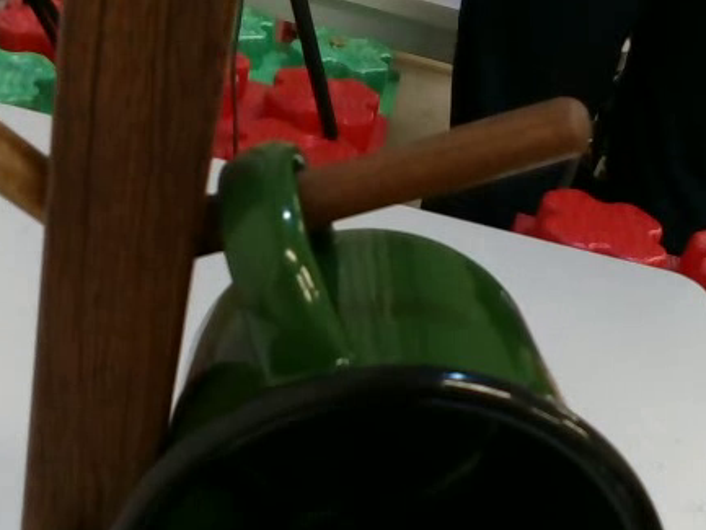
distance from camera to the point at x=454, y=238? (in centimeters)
76.7cm.

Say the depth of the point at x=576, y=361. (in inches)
25.9in.

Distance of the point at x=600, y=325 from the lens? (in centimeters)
70.4cm.

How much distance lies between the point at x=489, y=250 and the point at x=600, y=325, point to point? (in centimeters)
10.9cm.

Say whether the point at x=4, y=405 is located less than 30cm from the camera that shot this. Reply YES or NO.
NO.

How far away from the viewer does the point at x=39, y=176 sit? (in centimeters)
15.6cm.

